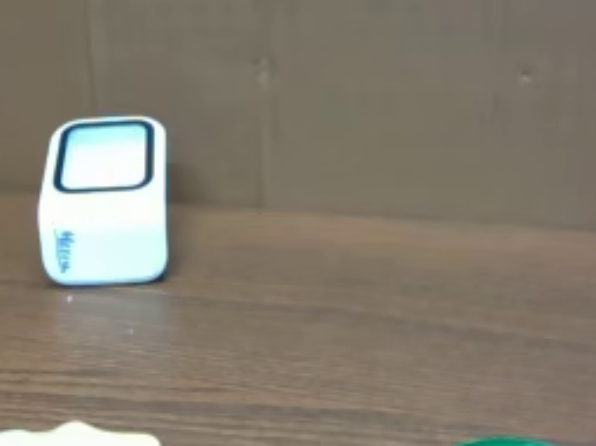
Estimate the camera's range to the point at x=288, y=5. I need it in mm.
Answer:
Roughly 589 mm
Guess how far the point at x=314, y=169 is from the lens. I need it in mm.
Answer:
Roughly 639 mm
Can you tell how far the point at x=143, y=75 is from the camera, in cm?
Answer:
Roughly 63.5 cm
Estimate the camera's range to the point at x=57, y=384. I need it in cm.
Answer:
Roughly 41.9 cm
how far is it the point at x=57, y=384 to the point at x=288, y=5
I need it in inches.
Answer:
Roughly 13.2 in
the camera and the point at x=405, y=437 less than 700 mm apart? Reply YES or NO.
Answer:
YES
